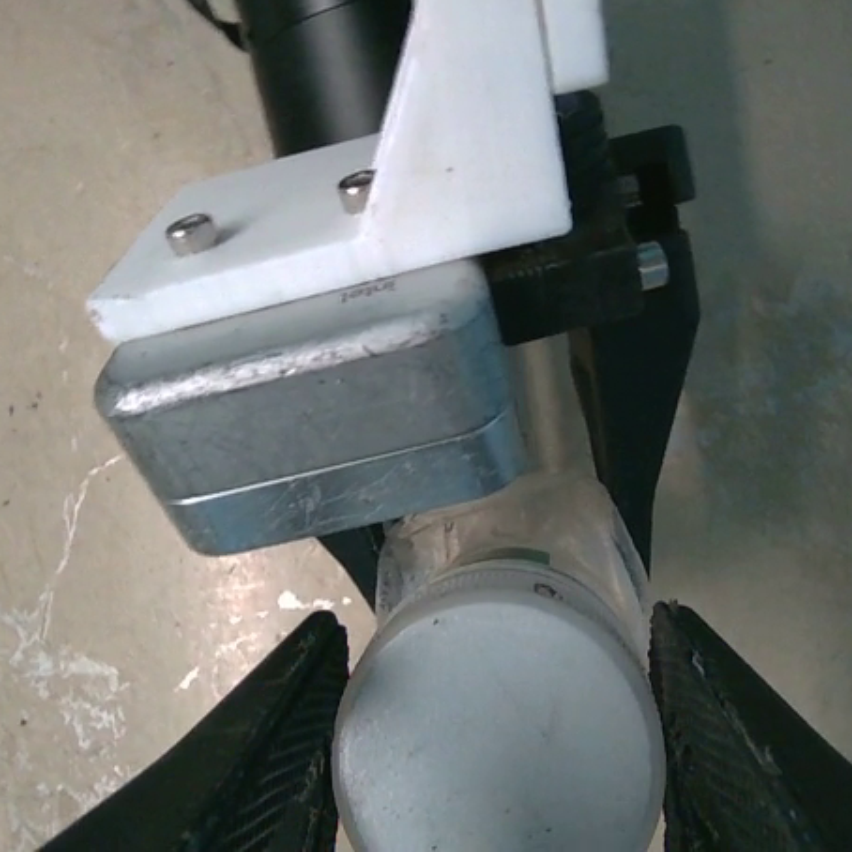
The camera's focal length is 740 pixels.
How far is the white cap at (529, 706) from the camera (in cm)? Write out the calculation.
Physical size ≈ 3.6 cm
Endpoints: (342, 706), (654, 706)
Apparent size = 654 − 342 = 312 px
Depth = focal length × physical size ÷ apparent size = 740 × 3.6 ÷ 312 = 8.5 cm
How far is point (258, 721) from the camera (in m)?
0.066
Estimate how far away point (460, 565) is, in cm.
9.7
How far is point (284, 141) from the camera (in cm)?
14.5
